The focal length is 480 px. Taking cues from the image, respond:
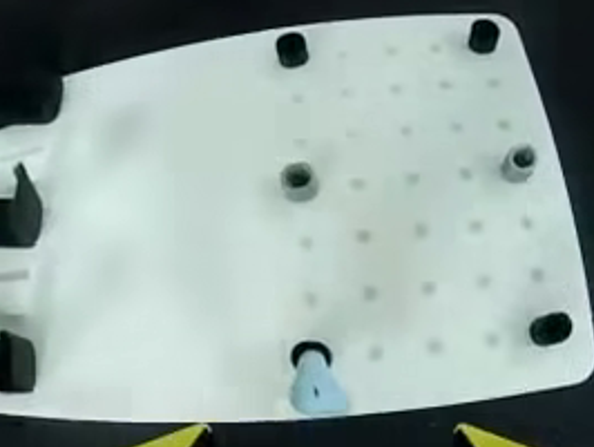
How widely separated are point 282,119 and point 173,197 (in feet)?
0.170

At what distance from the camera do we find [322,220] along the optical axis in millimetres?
168

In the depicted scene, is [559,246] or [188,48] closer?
[559,246]

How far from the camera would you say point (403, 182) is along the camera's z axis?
16.8 cm

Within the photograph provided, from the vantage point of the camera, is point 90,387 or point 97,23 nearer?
point 90,387

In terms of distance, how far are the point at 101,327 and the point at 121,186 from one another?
2.23 inches

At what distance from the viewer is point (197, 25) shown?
21.5 centimetres

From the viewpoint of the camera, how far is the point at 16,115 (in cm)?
19.0

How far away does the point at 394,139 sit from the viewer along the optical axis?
0.571ft

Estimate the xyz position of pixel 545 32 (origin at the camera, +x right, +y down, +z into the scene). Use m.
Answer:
(0.113, -0.093, 0.188)

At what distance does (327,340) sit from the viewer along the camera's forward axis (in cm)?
15.4

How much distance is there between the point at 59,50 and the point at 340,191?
182mm

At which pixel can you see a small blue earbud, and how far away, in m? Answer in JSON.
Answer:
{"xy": [313, 394], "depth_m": 0.117}

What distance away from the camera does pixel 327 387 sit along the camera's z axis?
0.389ft

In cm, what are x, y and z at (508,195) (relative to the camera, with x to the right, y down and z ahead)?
(7.7, -1.1, 16.1)

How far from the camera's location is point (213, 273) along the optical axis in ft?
0.548

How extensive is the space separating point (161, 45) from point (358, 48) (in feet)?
0.313
